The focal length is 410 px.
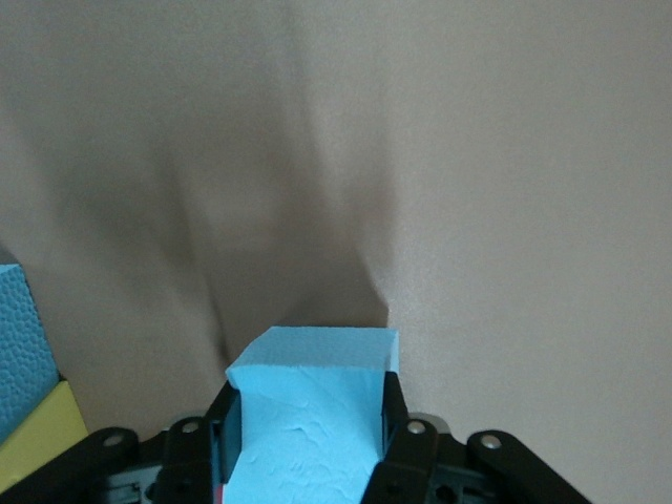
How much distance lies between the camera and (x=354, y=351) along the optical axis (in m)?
0.15

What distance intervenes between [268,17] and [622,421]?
26.3cm

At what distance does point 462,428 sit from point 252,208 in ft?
0.51

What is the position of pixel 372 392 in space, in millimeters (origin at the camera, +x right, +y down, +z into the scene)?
(11, 46, 137)

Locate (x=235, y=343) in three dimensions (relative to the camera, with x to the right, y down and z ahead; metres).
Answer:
(-0.048, 0.041, 0.189)

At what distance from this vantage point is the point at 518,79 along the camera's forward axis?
161 mm

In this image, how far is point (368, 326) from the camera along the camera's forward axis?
7.51 inches

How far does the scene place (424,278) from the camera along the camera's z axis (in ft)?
0.61

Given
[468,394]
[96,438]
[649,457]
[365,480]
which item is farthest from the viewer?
[649,457]

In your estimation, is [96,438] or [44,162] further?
[44,162]

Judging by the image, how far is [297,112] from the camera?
159mm

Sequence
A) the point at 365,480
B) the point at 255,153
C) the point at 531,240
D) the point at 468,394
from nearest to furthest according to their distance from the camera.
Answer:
the point at 365,480
the point at 255,153
the point at 531,240
the point at 468,394

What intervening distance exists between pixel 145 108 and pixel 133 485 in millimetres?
128

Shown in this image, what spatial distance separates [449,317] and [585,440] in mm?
114

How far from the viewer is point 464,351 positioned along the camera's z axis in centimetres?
19.9

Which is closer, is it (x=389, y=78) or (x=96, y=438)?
(x=96, y=438)

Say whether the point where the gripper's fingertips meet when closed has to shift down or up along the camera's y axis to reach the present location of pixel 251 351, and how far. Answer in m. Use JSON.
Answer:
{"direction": "up", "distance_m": 0.026}

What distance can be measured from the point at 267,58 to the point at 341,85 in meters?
0.03

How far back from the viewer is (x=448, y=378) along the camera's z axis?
0.20 m

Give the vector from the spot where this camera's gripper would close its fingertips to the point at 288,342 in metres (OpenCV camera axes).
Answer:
(-0.010, -0.027, 0.001)

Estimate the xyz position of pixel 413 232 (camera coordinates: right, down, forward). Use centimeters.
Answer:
(3.2, -1.0, 17.8)

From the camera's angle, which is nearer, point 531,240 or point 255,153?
point 255,153

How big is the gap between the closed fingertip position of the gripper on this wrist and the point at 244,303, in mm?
55

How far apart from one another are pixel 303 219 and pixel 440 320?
0.08 metres

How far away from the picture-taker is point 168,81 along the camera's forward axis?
15.3 centimetres

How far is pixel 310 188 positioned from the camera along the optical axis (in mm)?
169

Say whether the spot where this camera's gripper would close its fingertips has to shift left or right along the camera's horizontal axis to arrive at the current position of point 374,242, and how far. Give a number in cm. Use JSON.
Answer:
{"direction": "right", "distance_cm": 2.6}
